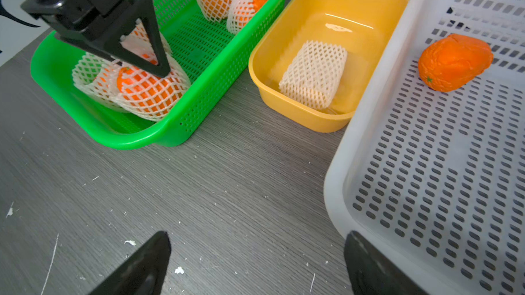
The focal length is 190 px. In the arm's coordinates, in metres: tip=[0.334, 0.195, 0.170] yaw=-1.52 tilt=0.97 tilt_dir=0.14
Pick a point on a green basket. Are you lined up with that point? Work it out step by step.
Green basket: pixel (215, 60)
Spot straight below the gripper: (277, 242)
Offset right in the image ≈ -0.061 m
Offset up in the image ≈ 0.173 m
Image right, in the arm's axes = (cos(yaw), sin(yaw)) = (cos(-1.52), sin(-1.52)) = (0.051, -0.999)
Image up, in the arm's axes = (-sin(yaw), cos(yaw)) = (0.999, 0.051)
Move = offset right * image right + offset up * image up = -0.061 * (0.051, -0.999) + 0.173 * (0.999, 0.051) = (0.170, 0.070) m
Target = tip + move = (0.334, 0.195) + (0.170, 0.070) = (0.504, 0.265) m
Length of the move = sqrt(0.170^2 + 0.070^2) = 0.184 m
Lined up (within 0.02 m)? 0.184 >= 0.02, so no
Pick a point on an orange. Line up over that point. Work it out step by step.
Orange: pixel (458, 57)
Spot straight below the gripper: (277, 242)
Offset right in the image ≈ 0.229 m
Offset up in the image ≈ 0.186 m
Image right, in the arm's axes = (cos(yaw), sin(yaw)) = (cos(-1.52), sin(-1.52)) = (0.051, -0.999)
Image up, in the arm's axes = (-sin(yaw), cos(yaw)) = (0.999, 0.051)
Move = offset right * image right + offset up * image up = 0.229 * (0.051, -0.999) + 0.186 * (0.999, 0.051) = (0.197, -0.219) m
Target = tip + move = (0.334, 0.195) + (0.197, -0.219) = (0.531, -0.024) m
Length of the move = sqrt(0.197^2 + (-0.219)^2) = 0.295 m
Already lined up (within 0.02 m)? 0.295 >= 0.02, so no
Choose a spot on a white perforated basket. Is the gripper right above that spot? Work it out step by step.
White perforated basket: pixel (435, 182)
Spot straight below the gripper: (277, 242)
Offset right in the image ≈ 0.192 m
Offset up in the image ≈ 0.061 m
Image right, in the arm's axes = (cos(yaw), sin(yaw)) = (cos(-1.52), sin(-1.52)) = (0.051, -0.999)
Image up, in the arm's axes = (-sin(yaw), cos(yaw)) = (0.999, 0.051)
Move = offset right * image right + offset up * image up = 0.192 * (0.051, -0.999) + 0.061 * (0.999, 0.051) = (0.071, -0.189) m
Target = tip + move = (0.334, 0.195) + (0.071, -0.189) = (0.405, 0.006) m
Length of the move = sqrt(0.071^2 + (-0.189)^2) = 0.202 m
Lined up (within 0.02 m)? 0.202 >= 0.02, so no
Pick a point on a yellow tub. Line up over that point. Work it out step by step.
Yellow tub: pixel (344, 10)
Spot straight below the gripper: (277, 242)
Offset right in the image ≈ 0.135 m
Offset up in the image ≈ 0.348 m
Image right, in the arm's axes = (cos(yaw), sin(yaw)) = (cos(-1.52), sin(-1.52)) = (0.051, -0.999)
Image up, in the arm's axes = (-sin(yaw), cos(yaw)) = (0.999, 0.051)
Move = offset right * image right + offset up * image up = 0.135 * (0.051, -0.999) + 0.348 * (0.999, 0.051) = (0.355, -0.117) m
Target = tip + move = (0.334, 0.195) + (0.355, -0.117) = (0.689, 0.078) m
Length of the move = sqrt(0.355^2 + (-0.117)^2) = 0.374 m
Already lined up (within 0.02 m)? 0.374 >= 0.02, so no
